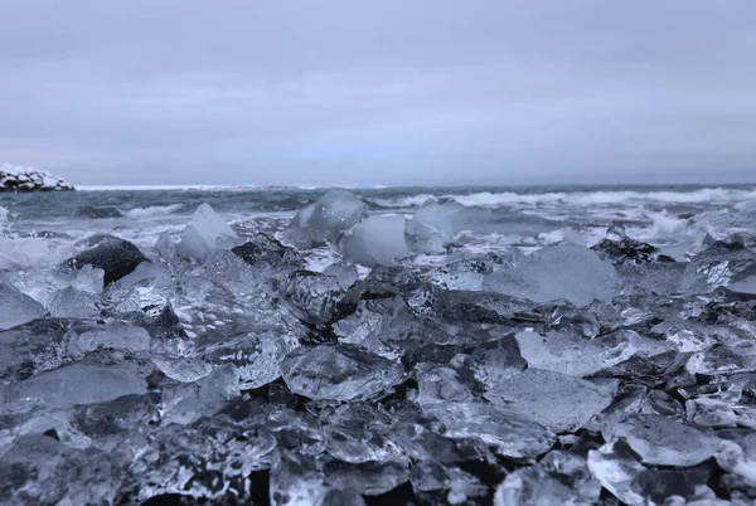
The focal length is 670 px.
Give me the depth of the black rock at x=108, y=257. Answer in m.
Approx. 2.54 m.
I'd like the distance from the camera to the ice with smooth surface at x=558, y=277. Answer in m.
Approx. 2.16 m.
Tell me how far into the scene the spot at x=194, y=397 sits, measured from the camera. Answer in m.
Approx. 1.35 m.
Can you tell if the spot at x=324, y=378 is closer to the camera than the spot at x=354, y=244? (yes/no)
Yes.
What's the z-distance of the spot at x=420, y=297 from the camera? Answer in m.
Approx. 2.02 m.
